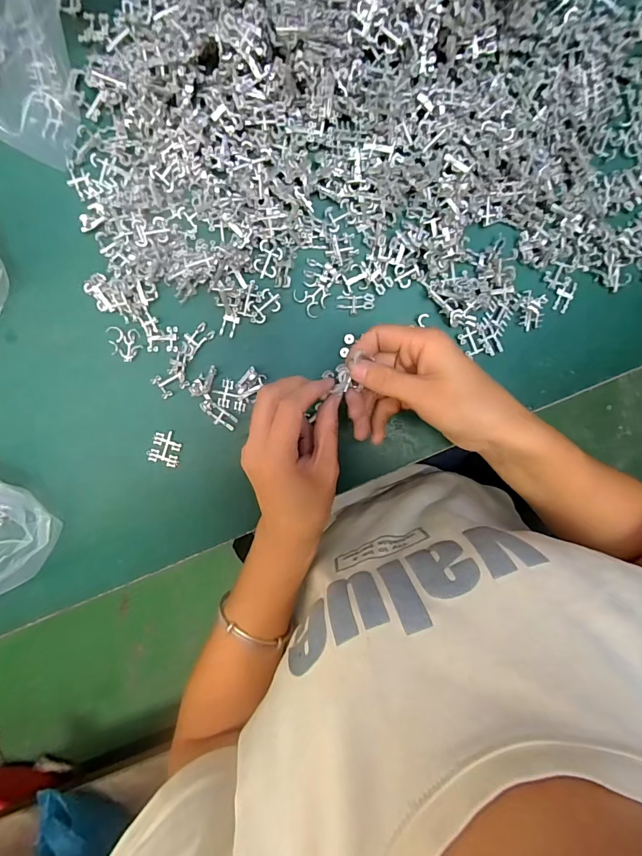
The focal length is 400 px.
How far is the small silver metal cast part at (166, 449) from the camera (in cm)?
35.9
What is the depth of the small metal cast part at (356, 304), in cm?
35.5
